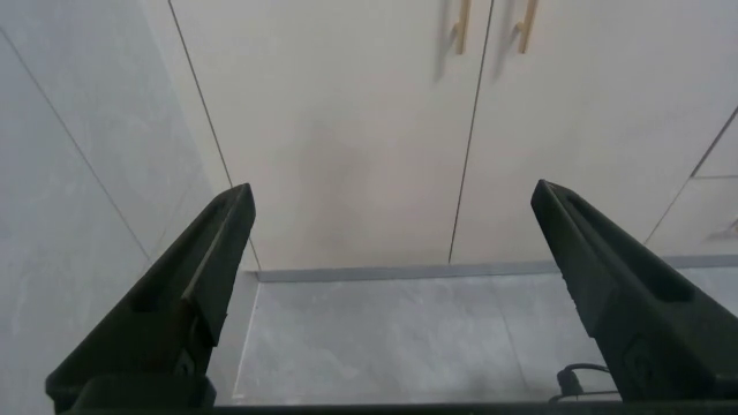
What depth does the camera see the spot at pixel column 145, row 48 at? 0.439 m
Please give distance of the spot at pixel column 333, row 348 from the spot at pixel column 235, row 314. 0.206 m
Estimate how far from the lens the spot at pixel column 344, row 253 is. 0.711 m
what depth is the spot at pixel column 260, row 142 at 0.550 m
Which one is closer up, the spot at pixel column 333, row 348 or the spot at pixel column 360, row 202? the spot at pixel column 360, row 202
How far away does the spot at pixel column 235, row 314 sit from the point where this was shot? 0.735 m
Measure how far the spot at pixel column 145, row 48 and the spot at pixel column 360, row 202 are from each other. 0.360 m
